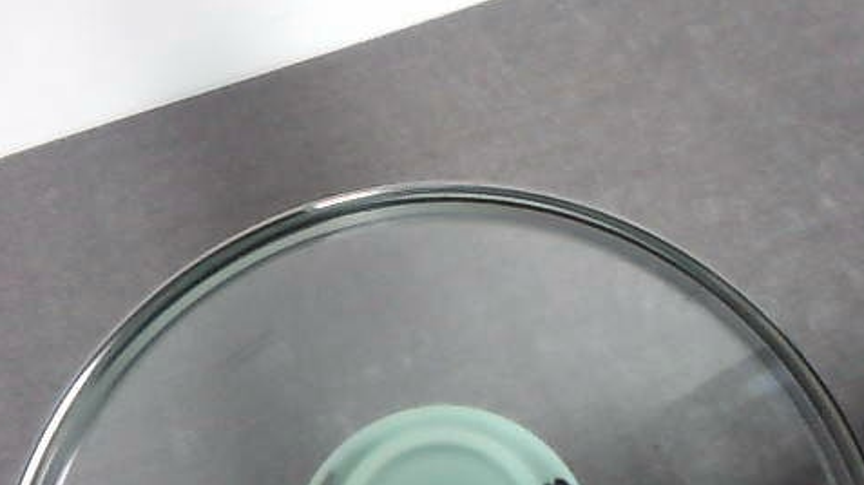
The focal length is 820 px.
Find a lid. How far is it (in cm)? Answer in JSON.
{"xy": [571, 337], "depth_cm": 42.7}
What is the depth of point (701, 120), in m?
0.505
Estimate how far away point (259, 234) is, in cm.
17.1
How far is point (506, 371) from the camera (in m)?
0.420
